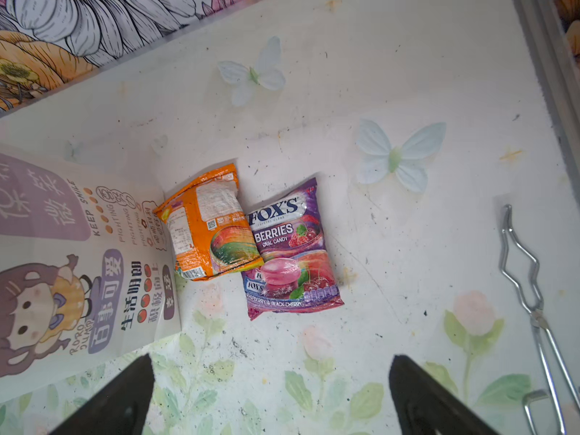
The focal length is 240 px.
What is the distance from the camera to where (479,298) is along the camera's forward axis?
0.292 meters

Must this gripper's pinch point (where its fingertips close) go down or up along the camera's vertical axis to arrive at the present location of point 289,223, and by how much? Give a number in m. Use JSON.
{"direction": "up", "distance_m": 0.047}

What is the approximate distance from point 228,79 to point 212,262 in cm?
27.5

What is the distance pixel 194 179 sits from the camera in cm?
35.2

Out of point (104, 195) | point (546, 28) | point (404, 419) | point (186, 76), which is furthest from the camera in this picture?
point (186, 76)

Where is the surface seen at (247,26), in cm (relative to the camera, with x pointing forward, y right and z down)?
(40.0, -7.0, -28.4)

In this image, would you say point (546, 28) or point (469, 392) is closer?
point (469, 392)

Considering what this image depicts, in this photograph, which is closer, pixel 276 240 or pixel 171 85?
pixel 276 240

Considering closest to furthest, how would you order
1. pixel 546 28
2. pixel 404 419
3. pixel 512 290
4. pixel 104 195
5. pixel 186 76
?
pixel 404 419 → pixel 104 195 → pixel 512 290 → pixel 546 28 → pixel 186 76

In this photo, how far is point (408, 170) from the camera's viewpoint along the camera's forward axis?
1.066 ft

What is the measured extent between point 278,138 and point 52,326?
315 millimetres

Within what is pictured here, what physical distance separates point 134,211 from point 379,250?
0.320 metres

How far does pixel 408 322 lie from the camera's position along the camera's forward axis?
0.986ft

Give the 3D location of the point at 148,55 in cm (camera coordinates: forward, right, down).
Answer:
(43.1, -25.5, -27.1)

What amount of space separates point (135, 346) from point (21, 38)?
521mm

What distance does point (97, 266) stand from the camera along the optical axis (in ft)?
0.710

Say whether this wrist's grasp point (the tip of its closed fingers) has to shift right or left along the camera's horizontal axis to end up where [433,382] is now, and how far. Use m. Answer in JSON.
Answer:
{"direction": "right", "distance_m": 0.053}

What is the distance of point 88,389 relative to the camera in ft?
1.202

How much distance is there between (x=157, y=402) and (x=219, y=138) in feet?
1.282

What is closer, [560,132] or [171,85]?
[560,132]

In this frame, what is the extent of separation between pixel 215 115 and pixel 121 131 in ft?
0.609

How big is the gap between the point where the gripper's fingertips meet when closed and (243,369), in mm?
282

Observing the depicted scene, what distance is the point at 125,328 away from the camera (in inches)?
9.92

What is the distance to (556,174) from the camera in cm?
29.7

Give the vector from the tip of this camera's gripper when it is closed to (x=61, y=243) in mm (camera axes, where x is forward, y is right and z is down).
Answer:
(97, -183, -35)

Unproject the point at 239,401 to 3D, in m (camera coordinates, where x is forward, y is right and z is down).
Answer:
(0.321, -0.071, 0.239)

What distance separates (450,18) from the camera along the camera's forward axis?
342mm
